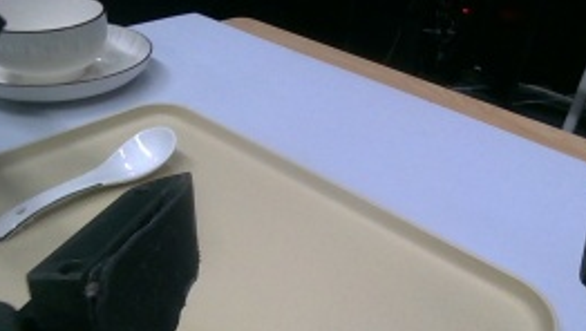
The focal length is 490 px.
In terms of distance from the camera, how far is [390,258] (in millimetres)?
311

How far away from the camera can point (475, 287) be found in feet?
0.949

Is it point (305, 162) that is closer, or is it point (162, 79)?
point (305, 162)

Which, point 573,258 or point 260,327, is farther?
point 573,258

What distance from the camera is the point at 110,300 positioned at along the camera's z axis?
7.0 cm

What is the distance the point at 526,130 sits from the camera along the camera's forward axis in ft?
1.689

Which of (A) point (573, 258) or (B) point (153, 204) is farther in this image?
(A) point (573, 258)

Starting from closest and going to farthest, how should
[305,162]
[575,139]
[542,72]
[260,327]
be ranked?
1. [260,327]
2. [305,162]
3. [575,139]
4. [542,72]

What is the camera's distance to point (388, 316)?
0.271m

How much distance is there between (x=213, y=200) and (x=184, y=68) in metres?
0.251

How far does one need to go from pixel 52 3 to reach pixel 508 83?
5.417 feet

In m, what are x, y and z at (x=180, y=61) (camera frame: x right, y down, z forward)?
(-0.127, -0.119, 0.577)

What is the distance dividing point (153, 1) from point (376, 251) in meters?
1.041

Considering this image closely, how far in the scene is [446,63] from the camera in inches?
75.22

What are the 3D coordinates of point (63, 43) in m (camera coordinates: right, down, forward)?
(-0.200, -0.107, 0.453)

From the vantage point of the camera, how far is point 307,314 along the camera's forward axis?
0.272 meters

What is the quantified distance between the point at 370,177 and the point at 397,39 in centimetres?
148.1

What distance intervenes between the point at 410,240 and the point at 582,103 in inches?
61.57

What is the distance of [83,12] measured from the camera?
0.512 metres

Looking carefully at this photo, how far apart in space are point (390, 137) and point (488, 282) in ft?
0.625

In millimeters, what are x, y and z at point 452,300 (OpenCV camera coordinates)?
(96, 81, 280)

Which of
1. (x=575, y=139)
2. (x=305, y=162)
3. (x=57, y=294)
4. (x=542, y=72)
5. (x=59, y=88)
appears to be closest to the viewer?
(x=57, y=294)

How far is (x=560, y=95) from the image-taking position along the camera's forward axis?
1.752 m
